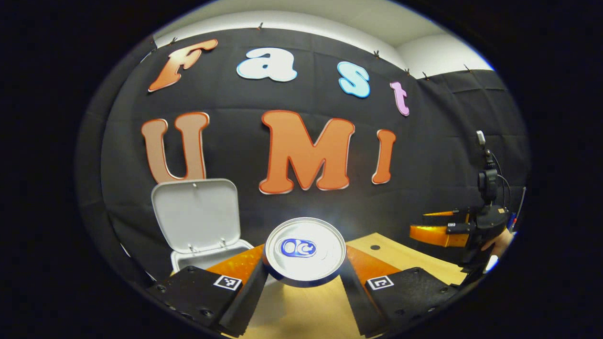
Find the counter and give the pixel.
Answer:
[302, 307]

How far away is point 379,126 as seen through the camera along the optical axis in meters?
0.679

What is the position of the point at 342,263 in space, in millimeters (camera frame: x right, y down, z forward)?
(31, 80, 92)

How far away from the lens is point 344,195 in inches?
26.21

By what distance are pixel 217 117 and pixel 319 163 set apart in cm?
42.2

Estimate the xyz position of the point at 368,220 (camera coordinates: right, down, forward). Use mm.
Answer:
(377, 322, 757)

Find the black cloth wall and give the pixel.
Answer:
[451, 140]

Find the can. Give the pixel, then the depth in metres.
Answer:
[304, 250], 0.100 metres

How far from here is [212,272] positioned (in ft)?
0.206

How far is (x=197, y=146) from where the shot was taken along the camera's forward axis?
1.373ft

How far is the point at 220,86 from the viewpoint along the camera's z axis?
42.6cm

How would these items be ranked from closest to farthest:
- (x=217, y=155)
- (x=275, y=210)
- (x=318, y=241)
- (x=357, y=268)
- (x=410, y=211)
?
(x=357, y=268)
(x=318, y=241)
(x=217, y=155)
(x=275, y=210)
(x=410, y=211)

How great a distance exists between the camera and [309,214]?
0.624 meters

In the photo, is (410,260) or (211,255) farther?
(410,260)

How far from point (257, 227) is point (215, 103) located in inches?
22.01

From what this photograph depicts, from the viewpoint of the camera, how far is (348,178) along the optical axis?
2.152ft

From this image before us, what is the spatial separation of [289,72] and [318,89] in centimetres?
14.6

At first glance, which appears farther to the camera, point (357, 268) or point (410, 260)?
point (410, 260)

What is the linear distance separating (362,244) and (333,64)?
107.6 centimetres

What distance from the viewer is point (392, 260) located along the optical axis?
1.689 feet
